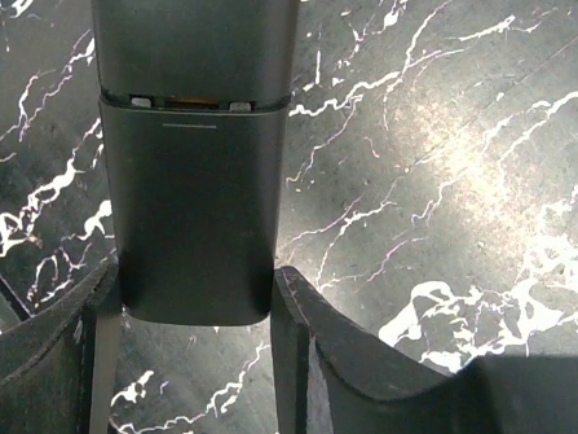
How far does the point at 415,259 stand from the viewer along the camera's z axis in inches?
12.39

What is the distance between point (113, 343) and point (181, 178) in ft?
0.150

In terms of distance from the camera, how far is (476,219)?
1.012ft

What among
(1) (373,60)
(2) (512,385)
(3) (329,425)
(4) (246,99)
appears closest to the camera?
(2) (512,385)

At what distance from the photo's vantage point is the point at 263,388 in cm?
33.4

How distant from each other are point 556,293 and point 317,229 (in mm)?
127

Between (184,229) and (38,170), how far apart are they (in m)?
0.253

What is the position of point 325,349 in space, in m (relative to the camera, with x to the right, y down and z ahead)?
(0.005, 0.021, 0.089)

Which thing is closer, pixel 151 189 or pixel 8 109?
pixel 151 189

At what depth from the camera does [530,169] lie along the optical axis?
30.2 cm

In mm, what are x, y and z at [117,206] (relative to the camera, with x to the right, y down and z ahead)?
(-39, -2, 124)

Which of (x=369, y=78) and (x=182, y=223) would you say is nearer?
(x=182, y=223)

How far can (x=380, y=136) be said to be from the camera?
0.310m

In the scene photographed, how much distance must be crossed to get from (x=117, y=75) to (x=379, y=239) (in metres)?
0.229

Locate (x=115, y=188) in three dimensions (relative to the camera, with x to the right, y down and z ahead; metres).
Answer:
(-0.039, -0.006, 0.121)

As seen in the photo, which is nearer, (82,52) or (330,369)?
(330,369)

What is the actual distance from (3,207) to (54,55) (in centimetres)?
10.3

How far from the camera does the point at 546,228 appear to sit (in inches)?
11.99

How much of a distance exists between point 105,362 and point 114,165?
0.147 feet

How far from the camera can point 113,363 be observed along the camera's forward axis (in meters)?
0.132

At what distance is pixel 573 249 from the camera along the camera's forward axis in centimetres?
30.4

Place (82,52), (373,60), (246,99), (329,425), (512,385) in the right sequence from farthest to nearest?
(82,52)
(373,60)
(246,99)
(329,425)
(512,385)

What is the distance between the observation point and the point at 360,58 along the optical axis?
1.006 feet
